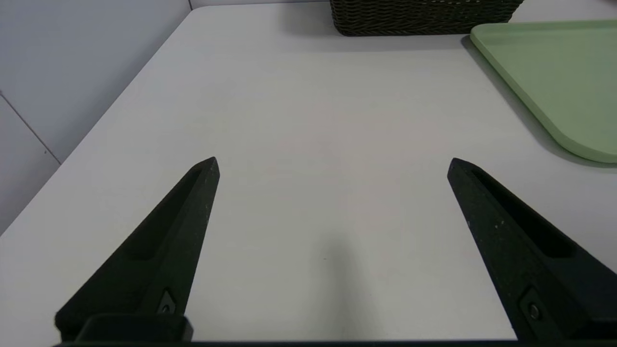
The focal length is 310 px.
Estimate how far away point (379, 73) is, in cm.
35.8
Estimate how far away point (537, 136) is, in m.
0.268
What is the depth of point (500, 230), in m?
0.089
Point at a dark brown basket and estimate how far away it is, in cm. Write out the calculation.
Location: (365, 17)
Endpoints: (332, 17), (510, 17)
Apparent size = 510 − 332 = 178 px
True size ≈ 23.7 cm
Distance from the camera = focal length × true size / apparent size = 310 × 23.7 / 178 = 41.3 cm
